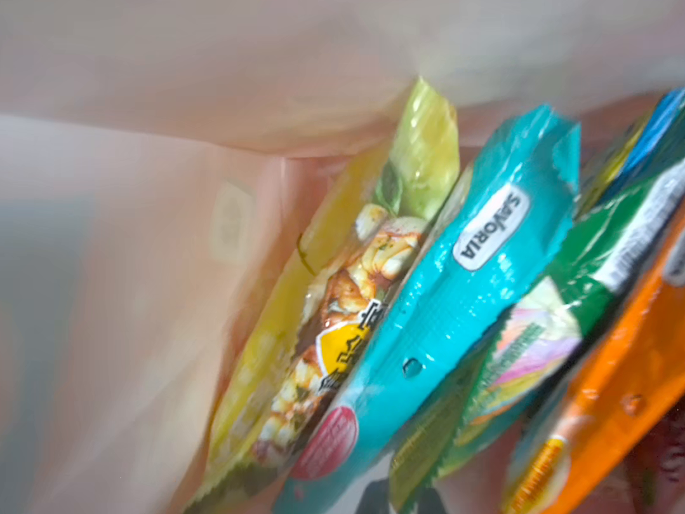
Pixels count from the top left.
the yellow-green packet located at (x=535, y=328) L/R of the gripper	right
Aim at the yellow-green packet located at (x=535, y=328) image vertical direction	up
remaining stroke from the fingertips to the yellow-green packet located at (x=535, y=328)	0.040 metres
